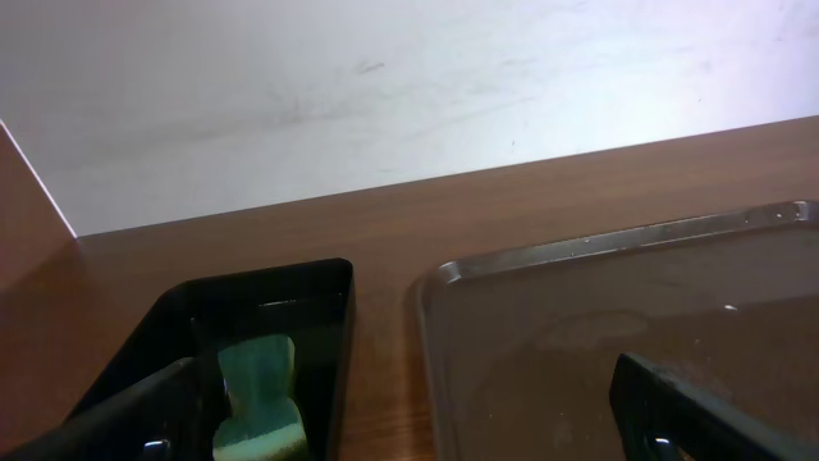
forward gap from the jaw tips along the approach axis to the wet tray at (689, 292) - 21.0 centimeters
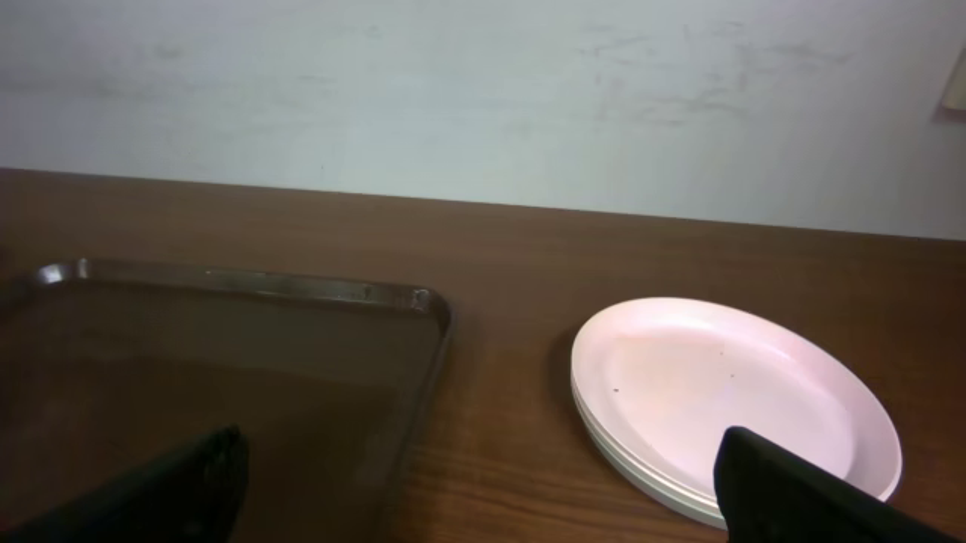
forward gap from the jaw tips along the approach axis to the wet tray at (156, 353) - 23.8 centimeters
